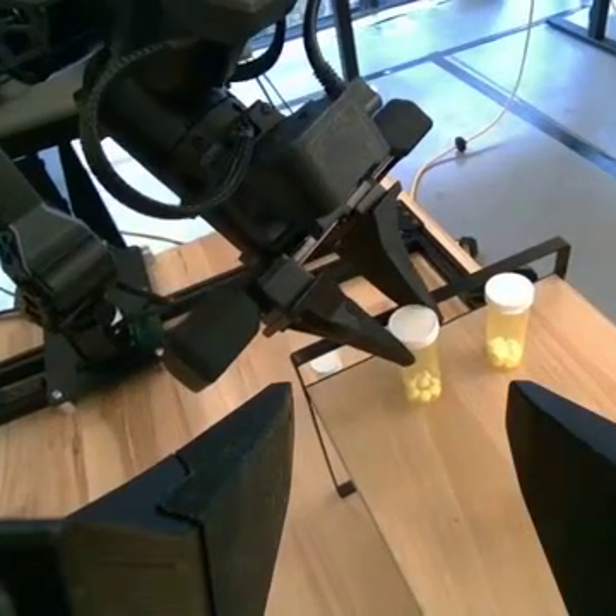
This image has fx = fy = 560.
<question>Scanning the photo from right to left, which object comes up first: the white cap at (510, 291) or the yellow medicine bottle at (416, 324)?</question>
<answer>the white cap</answer>
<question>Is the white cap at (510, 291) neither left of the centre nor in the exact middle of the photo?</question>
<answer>yes</answer>
